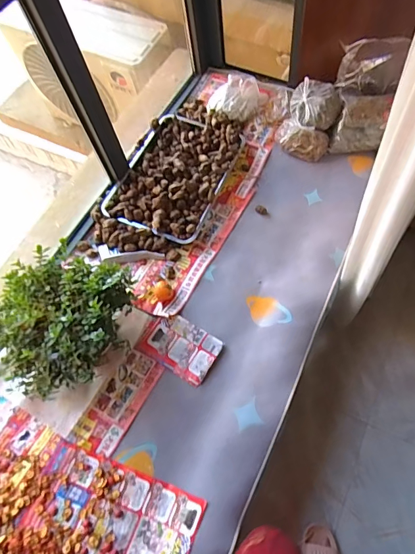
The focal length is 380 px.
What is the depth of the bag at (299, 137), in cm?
141.5
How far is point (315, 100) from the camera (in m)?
1.341
